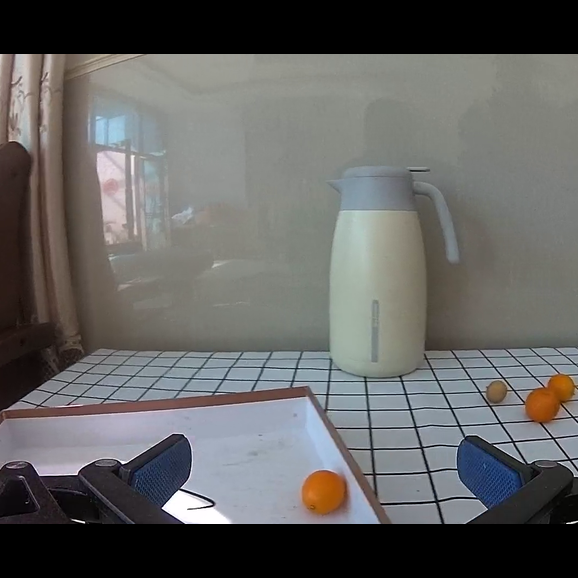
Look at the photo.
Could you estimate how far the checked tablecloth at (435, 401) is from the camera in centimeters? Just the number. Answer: 43.2
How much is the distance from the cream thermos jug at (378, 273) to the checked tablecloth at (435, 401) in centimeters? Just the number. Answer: 16.7
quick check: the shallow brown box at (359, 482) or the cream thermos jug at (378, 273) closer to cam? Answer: shallow brown box
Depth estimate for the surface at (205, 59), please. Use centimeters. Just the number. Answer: 60.8
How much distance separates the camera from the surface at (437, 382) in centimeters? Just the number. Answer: 48.5
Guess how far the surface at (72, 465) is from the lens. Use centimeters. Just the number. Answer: 31.7
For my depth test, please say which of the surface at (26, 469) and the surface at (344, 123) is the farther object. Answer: surface at (344, 123)
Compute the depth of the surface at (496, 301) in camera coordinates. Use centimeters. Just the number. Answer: 59.6
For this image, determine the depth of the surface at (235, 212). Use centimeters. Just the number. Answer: 64.3
